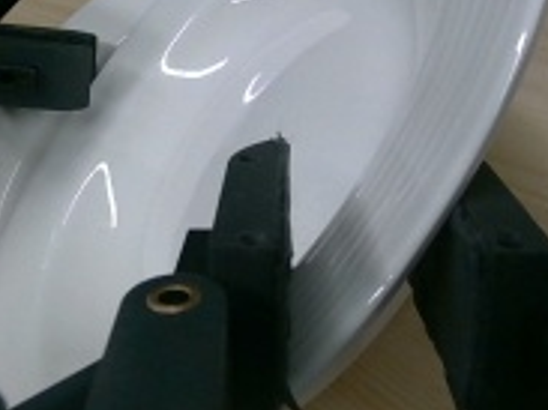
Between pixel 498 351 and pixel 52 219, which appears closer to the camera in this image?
pixel 498 351

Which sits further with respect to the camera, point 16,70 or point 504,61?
point 16,70

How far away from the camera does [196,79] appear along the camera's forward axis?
9.06 inches

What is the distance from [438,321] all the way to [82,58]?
7.09 inches

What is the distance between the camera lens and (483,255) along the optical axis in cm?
7.2

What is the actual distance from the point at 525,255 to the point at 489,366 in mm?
14

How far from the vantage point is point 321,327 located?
0.084 meters

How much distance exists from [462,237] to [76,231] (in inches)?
6.71

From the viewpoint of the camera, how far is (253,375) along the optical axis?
78mm

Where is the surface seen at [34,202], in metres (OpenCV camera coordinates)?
(-0.084, -0.001, 0.234)

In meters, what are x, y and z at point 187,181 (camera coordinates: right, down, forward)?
(-0.028, -0.008, 0.216)

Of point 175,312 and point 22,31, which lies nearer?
point 175,312

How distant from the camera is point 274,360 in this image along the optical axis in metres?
0.078

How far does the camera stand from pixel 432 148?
0.276 feet

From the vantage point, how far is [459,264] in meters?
0.078

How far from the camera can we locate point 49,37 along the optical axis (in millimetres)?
239

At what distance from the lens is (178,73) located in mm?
234

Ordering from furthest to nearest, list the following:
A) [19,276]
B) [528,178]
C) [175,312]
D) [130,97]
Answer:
[130,97]
[19,276]
[528,178]
[175,312]

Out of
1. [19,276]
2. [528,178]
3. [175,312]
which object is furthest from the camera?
[19,276]

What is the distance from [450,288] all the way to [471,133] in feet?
0.064

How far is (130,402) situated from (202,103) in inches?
6.95

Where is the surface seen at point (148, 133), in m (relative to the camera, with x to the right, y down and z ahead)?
(-0.044, -0.026, 0.231)
